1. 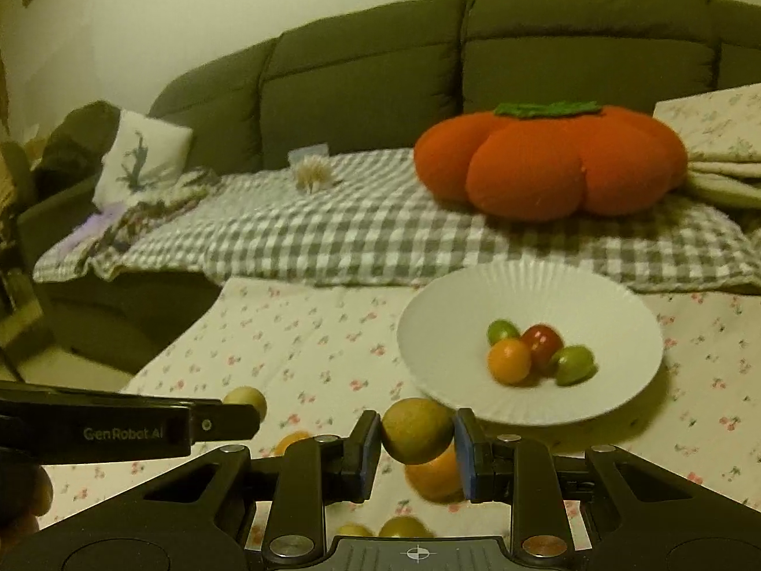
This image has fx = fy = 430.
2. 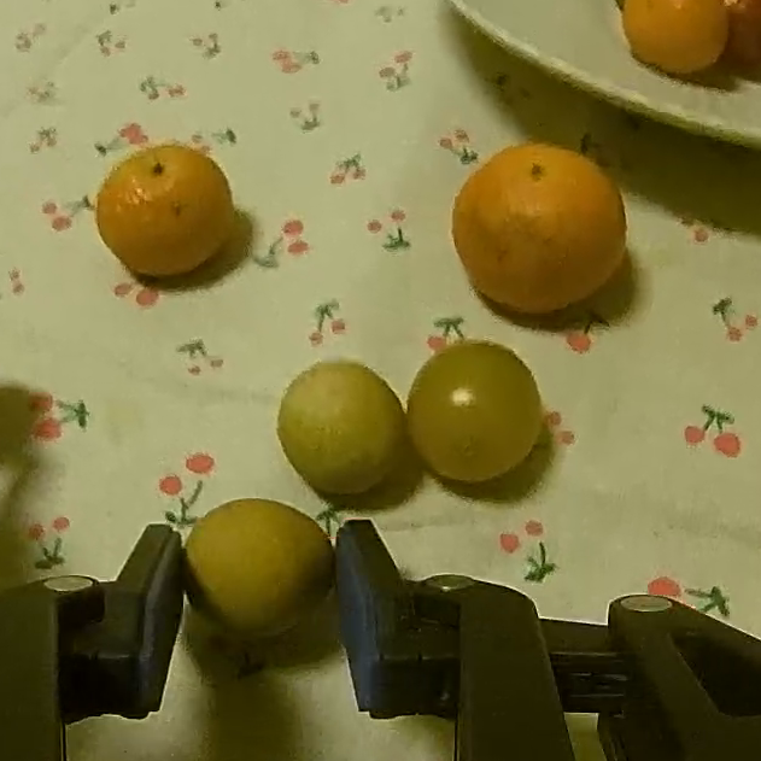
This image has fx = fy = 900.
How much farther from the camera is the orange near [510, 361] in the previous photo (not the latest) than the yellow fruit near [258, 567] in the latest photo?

17.9 centimeters

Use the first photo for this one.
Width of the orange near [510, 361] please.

3.4 centimeters

